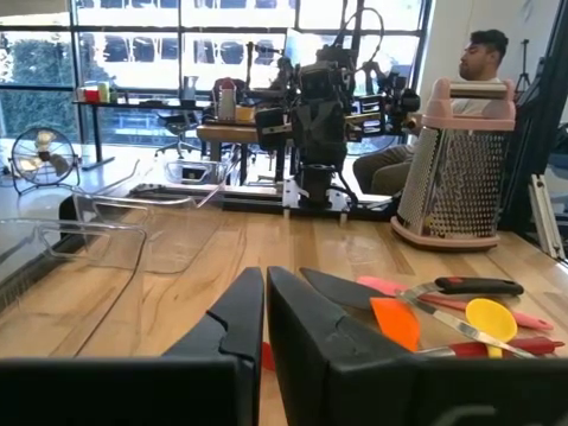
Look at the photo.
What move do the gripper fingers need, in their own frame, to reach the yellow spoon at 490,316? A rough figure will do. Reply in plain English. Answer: Move 25 centimeters right, 17 centimeters down and 23 centimeters forward.
